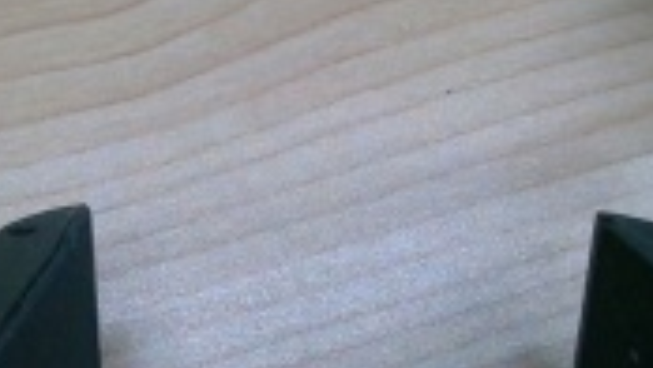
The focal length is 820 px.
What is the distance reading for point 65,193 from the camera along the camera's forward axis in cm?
11.8

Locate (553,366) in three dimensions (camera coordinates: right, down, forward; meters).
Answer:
(0.030, 0.025, 0.112)

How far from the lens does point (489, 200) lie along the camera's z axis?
125 mm

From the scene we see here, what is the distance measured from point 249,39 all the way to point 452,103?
0.115 feet

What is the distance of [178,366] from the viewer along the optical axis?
106 millimetres

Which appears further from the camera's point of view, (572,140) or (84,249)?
(572,140)

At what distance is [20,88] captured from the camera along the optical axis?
12.8 centimetres

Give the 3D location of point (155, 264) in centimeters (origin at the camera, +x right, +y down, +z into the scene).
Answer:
(-2.4, 1.1, 11.4)

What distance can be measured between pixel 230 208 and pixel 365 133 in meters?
0.025

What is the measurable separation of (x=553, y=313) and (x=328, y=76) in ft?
0.168

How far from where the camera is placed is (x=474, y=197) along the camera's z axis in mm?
125

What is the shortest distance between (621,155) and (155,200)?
0.073 metres

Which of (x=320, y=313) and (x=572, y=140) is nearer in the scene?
(x=320, y=313)

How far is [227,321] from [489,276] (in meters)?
0.038

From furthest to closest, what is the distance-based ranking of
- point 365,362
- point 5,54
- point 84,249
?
point 5,54 > point 365,362 > point 84,249

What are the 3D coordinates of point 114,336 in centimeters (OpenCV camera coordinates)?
(-2.9, 2.1, 10.8)

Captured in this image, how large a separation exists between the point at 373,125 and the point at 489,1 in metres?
0.035

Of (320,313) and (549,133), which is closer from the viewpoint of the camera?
(320,313)

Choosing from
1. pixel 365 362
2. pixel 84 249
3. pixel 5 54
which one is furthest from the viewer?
pixel 5 54

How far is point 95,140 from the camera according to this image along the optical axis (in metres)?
0.124

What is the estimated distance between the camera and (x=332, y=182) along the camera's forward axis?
0.124 m

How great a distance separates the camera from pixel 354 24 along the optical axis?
0.465 ft

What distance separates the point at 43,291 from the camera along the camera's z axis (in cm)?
7.3
